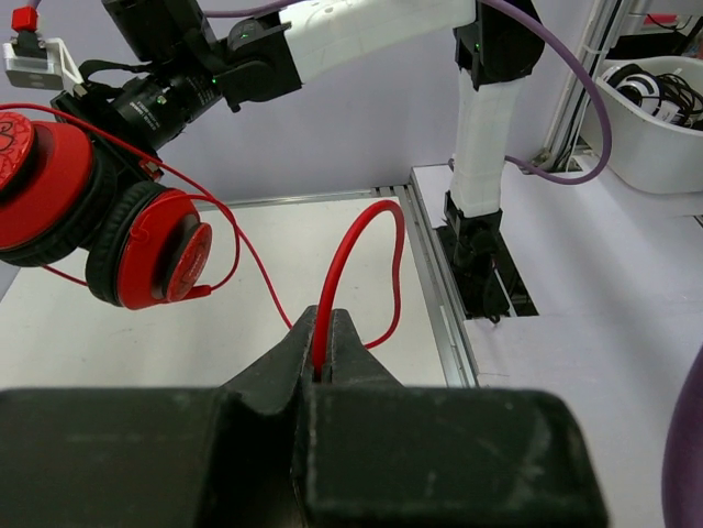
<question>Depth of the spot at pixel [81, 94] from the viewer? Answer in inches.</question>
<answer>14.1 inches</answer>
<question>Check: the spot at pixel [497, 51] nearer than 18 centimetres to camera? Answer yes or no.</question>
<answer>no</answer>
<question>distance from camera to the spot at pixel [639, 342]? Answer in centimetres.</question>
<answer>62.4 centimetres</answer>
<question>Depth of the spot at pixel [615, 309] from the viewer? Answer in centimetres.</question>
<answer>66.5 centimetres</answer>
